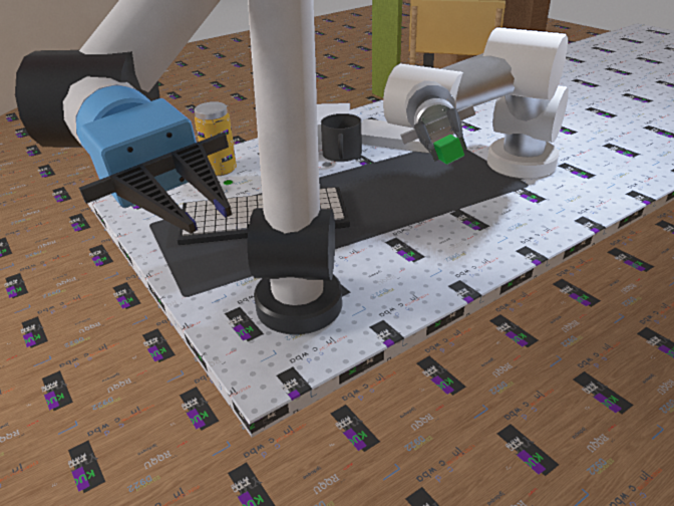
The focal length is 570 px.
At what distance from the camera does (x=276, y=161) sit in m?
0.697

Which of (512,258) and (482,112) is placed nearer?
(512,258)

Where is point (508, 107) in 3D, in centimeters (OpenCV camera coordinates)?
(32.6, -27.6, 109.6)

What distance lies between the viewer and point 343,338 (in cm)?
78.7

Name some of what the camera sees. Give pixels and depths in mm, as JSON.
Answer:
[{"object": "cube", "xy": [448, 149], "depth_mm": 749}, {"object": "jar", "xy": [213, 124], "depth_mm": 1129}, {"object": "mug", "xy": [341, 139], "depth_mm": 1177}]

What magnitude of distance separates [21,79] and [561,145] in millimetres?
1075

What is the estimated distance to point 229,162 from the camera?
3.895ft

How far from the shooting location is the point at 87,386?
1.893 m

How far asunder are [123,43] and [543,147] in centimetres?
85.1

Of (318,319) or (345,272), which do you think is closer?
(318,319)

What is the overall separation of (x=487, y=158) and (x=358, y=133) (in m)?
0.275

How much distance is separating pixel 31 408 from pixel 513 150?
165.1 centimetres

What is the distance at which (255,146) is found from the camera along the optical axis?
1.317m

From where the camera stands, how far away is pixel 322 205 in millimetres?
1050

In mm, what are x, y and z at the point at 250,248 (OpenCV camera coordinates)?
(-112, -6, 737)

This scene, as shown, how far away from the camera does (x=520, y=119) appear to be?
1.093 m

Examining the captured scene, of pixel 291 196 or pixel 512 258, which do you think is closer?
pixel 291 196

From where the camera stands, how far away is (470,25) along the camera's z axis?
8.618 ft
